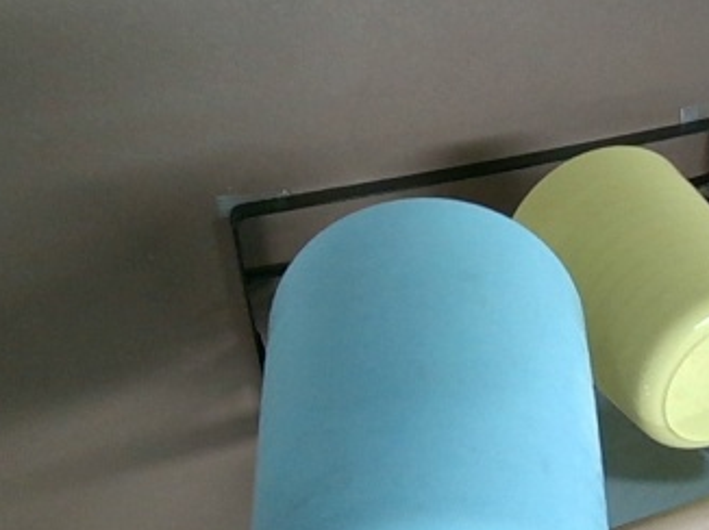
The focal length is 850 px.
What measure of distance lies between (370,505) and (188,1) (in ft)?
0.79

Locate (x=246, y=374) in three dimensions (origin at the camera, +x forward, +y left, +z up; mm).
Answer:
(371, 45, -47)

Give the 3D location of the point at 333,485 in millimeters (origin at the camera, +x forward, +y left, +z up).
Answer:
(125, 3, -32)

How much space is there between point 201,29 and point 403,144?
0.09 metres

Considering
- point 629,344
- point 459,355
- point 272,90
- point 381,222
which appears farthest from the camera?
point 272,90

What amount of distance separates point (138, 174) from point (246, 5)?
75 mm

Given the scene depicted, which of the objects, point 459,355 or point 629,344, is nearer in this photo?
point 459,355

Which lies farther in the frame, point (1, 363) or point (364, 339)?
point (1, 363)

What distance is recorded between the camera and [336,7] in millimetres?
325

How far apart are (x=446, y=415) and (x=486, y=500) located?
0.052 ft

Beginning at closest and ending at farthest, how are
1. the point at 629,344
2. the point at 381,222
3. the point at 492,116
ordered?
the point at 381,222
the point at 629,344
the point at 492,116

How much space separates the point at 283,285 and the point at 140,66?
6.49 inches

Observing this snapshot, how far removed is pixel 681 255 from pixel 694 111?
0.17 m

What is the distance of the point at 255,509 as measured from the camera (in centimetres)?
14.0

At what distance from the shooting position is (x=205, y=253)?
34.8 centimetres

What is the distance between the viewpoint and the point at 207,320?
1.174 ft

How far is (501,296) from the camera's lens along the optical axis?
0.503 ft

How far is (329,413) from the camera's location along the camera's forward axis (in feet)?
0.45

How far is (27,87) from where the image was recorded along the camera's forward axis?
0.31 m

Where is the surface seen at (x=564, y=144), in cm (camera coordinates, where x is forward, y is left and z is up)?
(36.8, -9.3, 5.4)

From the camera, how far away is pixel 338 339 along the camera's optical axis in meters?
0.15

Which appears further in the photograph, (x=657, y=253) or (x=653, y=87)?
(x=653, y=87)

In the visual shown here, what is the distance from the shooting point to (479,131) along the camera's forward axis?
14.02 inches
